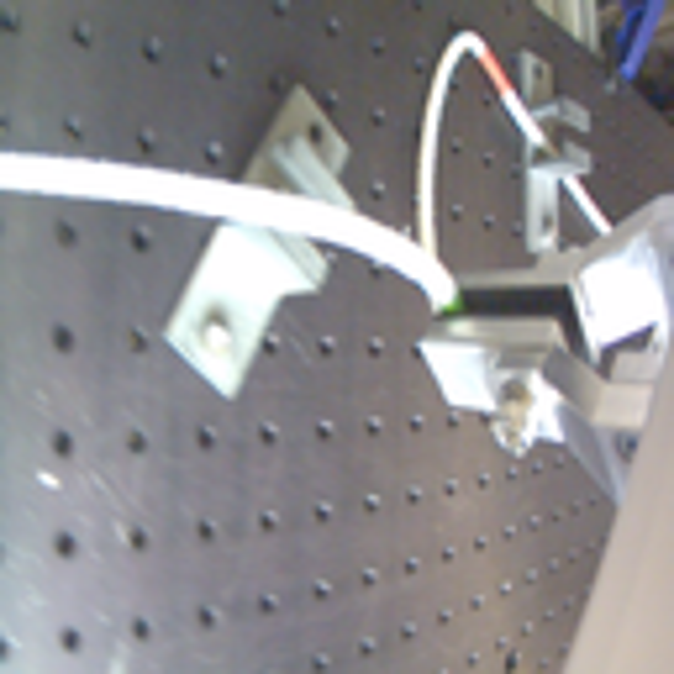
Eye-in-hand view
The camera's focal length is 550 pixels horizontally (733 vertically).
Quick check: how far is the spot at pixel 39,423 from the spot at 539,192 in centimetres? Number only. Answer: 26.3
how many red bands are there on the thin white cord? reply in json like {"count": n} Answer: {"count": 1}
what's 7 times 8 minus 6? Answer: it's 50
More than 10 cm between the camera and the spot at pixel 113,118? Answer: Yes
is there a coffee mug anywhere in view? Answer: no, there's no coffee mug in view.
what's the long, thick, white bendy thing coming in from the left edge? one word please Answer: cable
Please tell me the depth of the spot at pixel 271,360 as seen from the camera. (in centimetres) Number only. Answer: 20.2
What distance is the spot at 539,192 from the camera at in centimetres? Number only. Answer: 29.4
